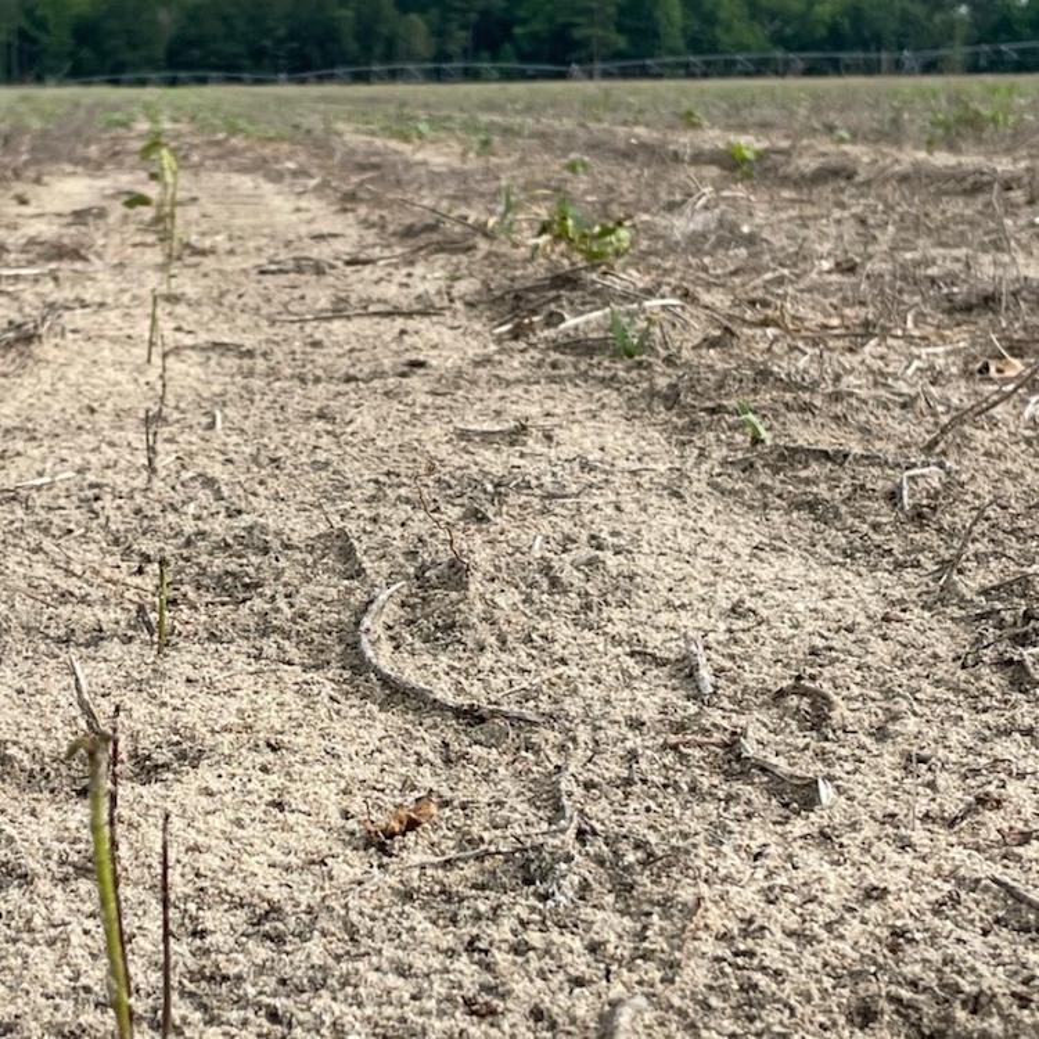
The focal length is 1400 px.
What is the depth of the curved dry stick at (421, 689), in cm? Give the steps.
Opposite edges: (397, 581), (542, 725)
Physical span: about 21.1 cm
Span in the image = sqrt((542 - 397)^2 + (725 - 581)^2) = 204 px
Depth = focal length * physical span / span in the image = 1400 * 21.1 / 204 = 144.8 cm
